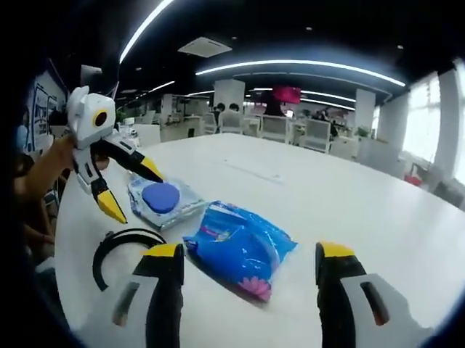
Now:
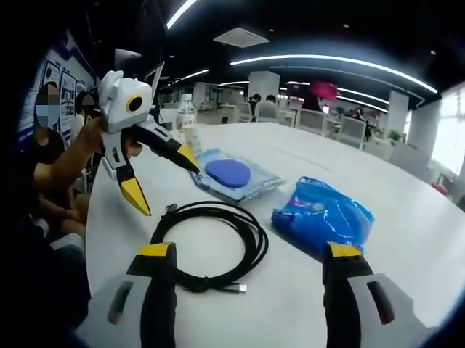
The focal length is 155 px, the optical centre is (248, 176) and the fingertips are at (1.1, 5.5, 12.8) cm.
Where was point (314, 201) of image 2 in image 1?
[222, 229]
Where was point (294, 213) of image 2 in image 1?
[198, 242]
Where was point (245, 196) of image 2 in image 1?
[164, 223]
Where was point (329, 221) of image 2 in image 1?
[233, 250]
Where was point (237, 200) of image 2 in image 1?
[159, 227]
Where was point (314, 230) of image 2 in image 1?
[219, 258]
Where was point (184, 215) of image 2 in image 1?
[117, 242]
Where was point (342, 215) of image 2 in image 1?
[247, 244]
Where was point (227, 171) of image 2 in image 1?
[157, 196]
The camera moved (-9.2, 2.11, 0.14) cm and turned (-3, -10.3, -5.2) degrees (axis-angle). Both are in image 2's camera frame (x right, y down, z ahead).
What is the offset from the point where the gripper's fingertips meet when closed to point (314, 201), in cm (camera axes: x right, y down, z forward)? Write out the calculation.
Same point in image 1: (222, 229)
Lens distortion: too large to triangulate
Estimated depth ≈ 18.8 cm
Right of the camera ≈ 8.6 cm
Down from the camera ≈ 3.3 cm
From the fingertips = (right, down, depth) - fingertips = (8.6, 3.3, 18.8) - (1.1, 5.5, 12.8) = (7.5, -2.2, 6.0) cm
Between the fingers? no
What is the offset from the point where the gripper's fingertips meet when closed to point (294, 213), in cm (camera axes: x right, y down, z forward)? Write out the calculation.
Same point in image 1: (198, 242)
Lens distortion: too large to triangulate
Estimated depth ≈ 18.2 cm
Right of the camera ≈ 5.7 cm
Down from the camera ≈ 4.6 cm
From the fingertips = (right, down, depth) - fingertips = (5.7, 4.6, 18.2) - (1.1, 5.5, 12.8) = (4.6, -0.9, 5.4) cm
Between the fingers? no
